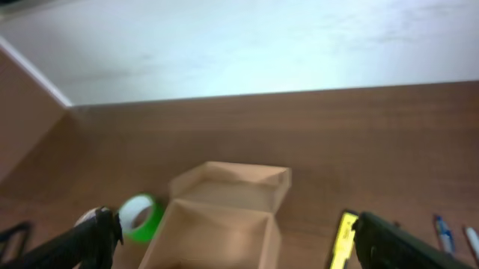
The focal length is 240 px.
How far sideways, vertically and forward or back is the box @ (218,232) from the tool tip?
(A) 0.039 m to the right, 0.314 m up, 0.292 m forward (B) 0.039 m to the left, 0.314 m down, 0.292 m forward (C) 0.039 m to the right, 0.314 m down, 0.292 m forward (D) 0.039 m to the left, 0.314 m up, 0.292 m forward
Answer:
(B)
